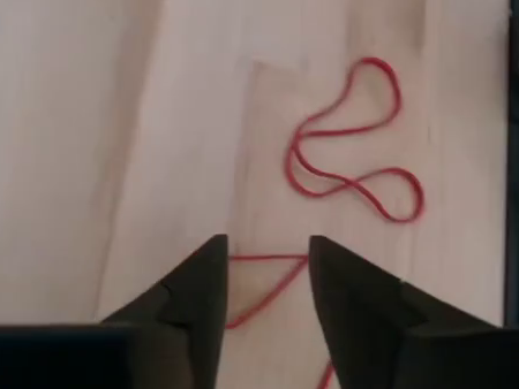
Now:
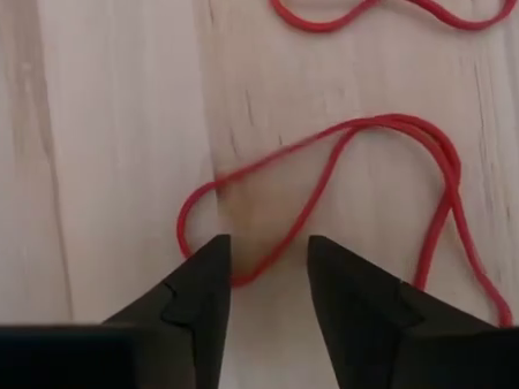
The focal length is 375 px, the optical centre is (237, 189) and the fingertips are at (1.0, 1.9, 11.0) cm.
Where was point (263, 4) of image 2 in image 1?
[280, 169]
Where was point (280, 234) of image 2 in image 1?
[260, 297]
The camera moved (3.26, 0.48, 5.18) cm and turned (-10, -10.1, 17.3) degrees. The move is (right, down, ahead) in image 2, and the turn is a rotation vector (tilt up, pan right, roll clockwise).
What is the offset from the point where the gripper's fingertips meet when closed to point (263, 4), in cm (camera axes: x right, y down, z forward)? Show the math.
Same point in image 1: (280, 169)
Lens distortion: small
Without the rotation = (280, 169) rotated by (10, 10.1, -17.3) degrees = (332, 78)
Shift in y = 78 - 4 = 74 px
Pixels from centre = 78 - 189 = -111 px
Depth = (focal length · move down - pixels from centre · move ahead) / shift = (375 · 0.48 - (-111) · 5.18) / 74 = (180 - (-574.98)) / 74 = 754.98 / 74 = 10.2 cm
Right of the camera = (x - centre x) · depth / focal length = (263 - 237) · 10.2 / 375 = 0.7 cm
Down from the camera = (y - centre y) · depth / focal length = (4 - 189) · 10.2 / 375 = -5.0 cm
Offset = (right, down, depth) - fingertips = (0.7, -5.0, 10.2) - (1.0, 1.9, 11.0) = (-0.3, -6.9, -0.8) cm
Would the fingertips close on that exact spot? no
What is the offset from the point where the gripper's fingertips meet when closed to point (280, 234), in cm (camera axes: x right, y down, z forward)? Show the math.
Same point in image 1: (260, 297)
Lens distortion: small
Without the rotation = (260, 297) rotated by (10, 10.1, -17.3) degrees = (347, 210)
Shift in x = 347 - 280 = 67 px
Pixels from centre = 347 - 237 = 110 px
Depth = (focal length · move right - pixels from centre · move ahead) / shift = (375 · 3.26 - 110 · 5.18) / 67 = (1222.5 - 569.8) / 67 = 652.7 / 67 = 9.7 cm
Right of the camera = (x - centre x) · depth / focal length = (280 - 237) · 9.7 / 375 = 1.1 cm
Down from the camera = (y - centre y) · depth / focal length = (234 - 189) · 9.7 / 375 = 1.2 cm
Offset = (right, down, depth) - fingertips = (1.1, 1.2, 9.7) - (1.0, 1.9, 11.0) = (0.1, -0.7, -1.3) cm
Would the fingertips close on that exact spot? maybe
